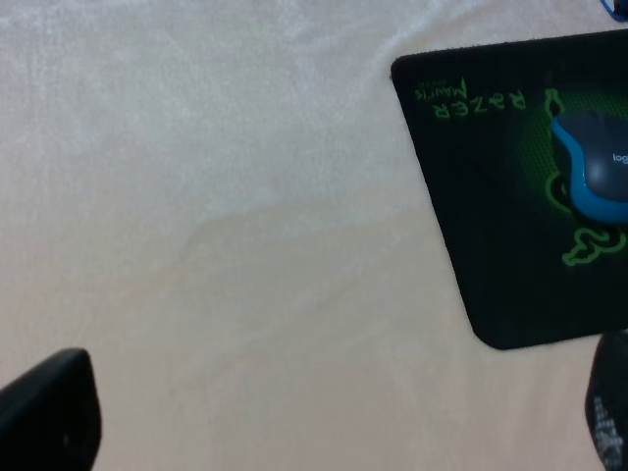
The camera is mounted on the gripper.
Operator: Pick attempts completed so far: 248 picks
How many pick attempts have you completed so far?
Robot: 248 picks
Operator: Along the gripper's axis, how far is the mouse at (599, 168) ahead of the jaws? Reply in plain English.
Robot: The gripper's remaining advance to be level with the mouse at (599, 168) is 26.8 centimetres.
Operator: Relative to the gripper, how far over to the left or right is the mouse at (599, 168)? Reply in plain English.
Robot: The TCP must translate sideways to align with the mouse at (599, 168), by 17.7 centimetres right.
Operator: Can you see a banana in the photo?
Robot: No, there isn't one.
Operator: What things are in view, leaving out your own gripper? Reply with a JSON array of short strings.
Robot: ["computer mouse", "mouse pad", "pale cloth", "partly visible blue object"]
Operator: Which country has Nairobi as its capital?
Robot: Kenya
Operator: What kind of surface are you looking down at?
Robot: It is a surface covered with a pale, soft-looking cloth.
